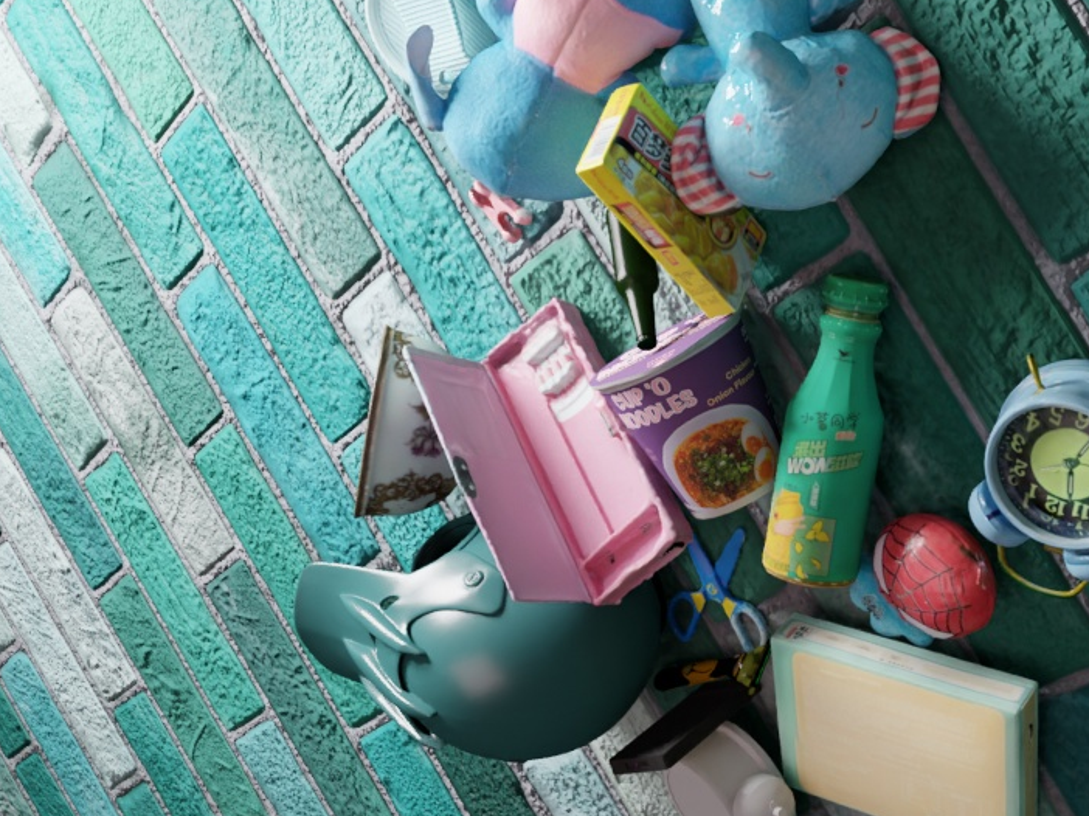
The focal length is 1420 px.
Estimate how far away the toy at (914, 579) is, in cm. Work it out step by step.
Edges: (850, 587), (996, 586)
Real size ≈ 10.2 cm
Size in the image = sqrt((996 - 850)^2 + (587 - 586)^2) = 146 px
Distance = focal length * real size / size in the image = 1420 * 10.2 / 146 = 99.2 cm
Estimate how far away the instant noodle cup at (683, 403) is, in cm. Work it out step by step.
Edges: (666, 331), (757, 501)
Real size ≈ 13.6 cm
Size in the image = sqrt((757 - 666)^2 + (501 - 331)^2) = 193 px
Distance = focal length * real size / size in the image = 1420 * 13.6 / 193 = 100.1 cm
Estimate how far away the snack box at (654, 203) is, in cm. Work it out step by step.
Edges: (599, 117), (745, 289)
Real size ≈ 15.0 cm
Size in the image = sqrt((745 - 599)^2 + (289 - 117)^2) = 226 px
Distance = focal length * real size / size in the image = 1420 * 15.0 / 226 = 94.2 cm
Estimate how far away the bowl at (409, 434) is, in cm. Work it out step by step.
Edges: (407, 333), (379, 516)
Real size ≈ 15.2 cm
Size in the image = sqrt((407 - 379)^2 + (516 - 333)^2) = 185 px
Distance = focal length * real size / size in the image = 1420 * 15.2 / 185 = 116.7 cm
